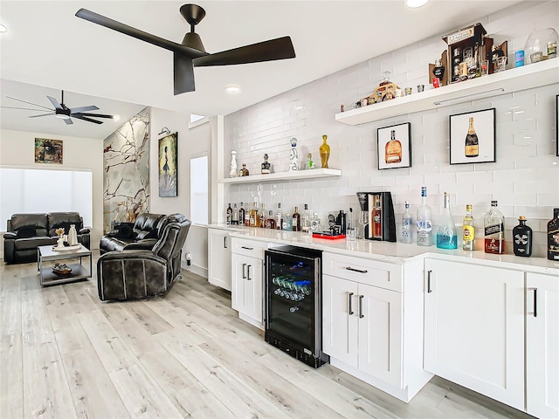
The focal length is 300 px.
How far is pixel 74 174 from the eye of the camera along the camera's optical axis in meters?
8.23

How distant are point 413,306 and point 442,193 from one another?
3.06 ft

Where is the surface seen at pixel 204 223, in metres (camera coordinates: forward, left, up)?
(5.24, 1.29, -0.23)

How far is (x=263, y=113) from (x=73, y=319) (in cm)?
327

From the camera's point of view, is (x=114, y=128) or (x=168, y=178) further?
(x=114, y=128)

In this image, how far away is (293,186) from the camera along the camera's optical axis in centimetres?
360

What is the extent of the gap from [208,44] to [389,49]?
5.08 ft

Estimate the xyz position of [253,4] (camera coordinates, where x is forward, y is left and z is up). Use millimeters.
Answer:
(2055, 174, 1383)

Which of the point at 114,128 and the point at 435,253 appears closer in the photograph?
the point at 435,253

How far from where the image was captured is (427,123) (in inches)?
95.7

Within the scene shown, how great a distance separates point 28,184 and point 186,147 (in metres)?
4.90

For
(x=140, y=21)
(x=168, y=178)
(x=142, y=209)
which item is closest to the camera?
(x=140, y=21)

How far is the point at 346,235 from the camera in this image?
281cm

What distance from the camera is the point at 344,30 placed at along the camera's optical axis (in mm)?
2352

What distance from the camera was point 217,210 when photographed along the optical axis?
4.60 meters

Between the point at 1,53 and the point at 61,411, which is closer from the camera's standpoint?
the point at 61,411

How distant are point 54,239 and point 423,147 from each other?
7499 millimetres

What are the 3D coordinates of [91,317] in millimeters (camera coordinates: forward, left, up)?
(3375, 2088, -1197)

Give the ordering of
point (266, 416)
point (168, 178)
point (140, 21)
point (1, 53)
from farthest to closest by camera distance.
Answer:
point (168, 178)
point (1, 53)
point (140, 21)
point (266, 416)

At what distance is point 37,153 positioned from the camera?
24.7 feet

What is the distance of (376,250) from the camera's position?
213cm

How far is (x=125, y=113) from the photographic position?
6941 millimetres

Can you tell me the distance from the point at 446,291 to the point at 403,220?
2.25ft
